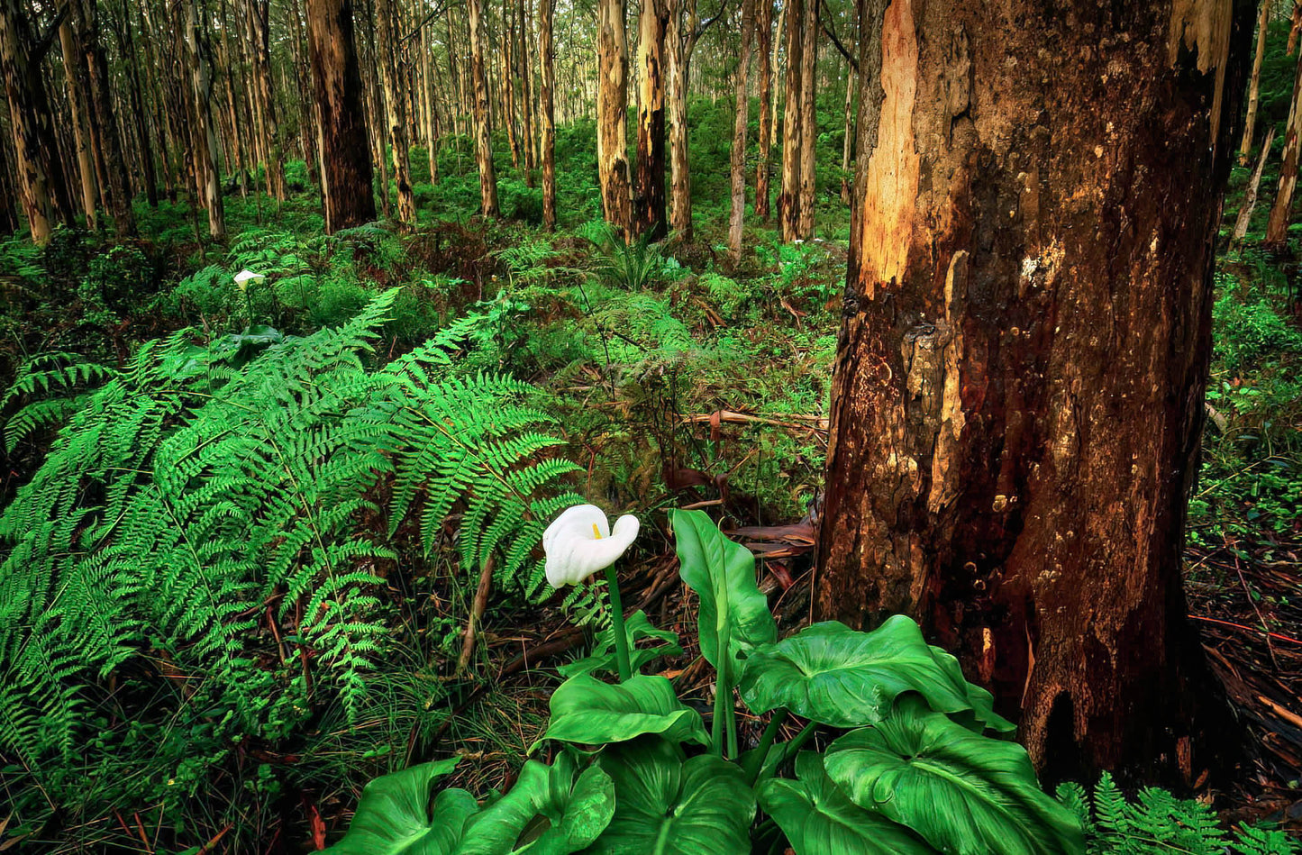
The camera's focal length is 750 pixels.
what is distance of the large green leaf seen at [853, 674] to the camera
Give it in inches.
From the viewpoint of this photo, the large green leaf seen at [853, 674] is 34.3 inches away.
Check the photo: how much farther is the plant stem seen at [619, 626] than the understory plant seen at [722, 787]? Give it in inches.
The plant stem seen at [619, 626] sits deeper in the scene than the understory plant seen at [722, 787], by 8.0 inches.
How far does the camera sit from the white arum lily flower seen at [585, 543]? Give it in inches.
From the viewpoint of this photo, the white arum lily flower seen at [585, 543] is 37.5 inches away.
i need the depth for the spot at [914, 319]
Give it in inches.
The spot at [914, 319] appears at a camera distance of 40.9 inches.
What's the depth to the spot at [996, 644]? Give it in inches.
The range from the camera to the spot at [996, 644] is 41.7 inches.
What's the camera depth reading for the spot at [1022, 452]? Give it in inches.
The image puts the spot at [1022, 452] at a depth of 39.6 inches.
What's the distance to the spot at [982, 504] from the camera position? Give it in inches.
Looking through the camera, the spot at [982, 504] is about 40.6 inches away.
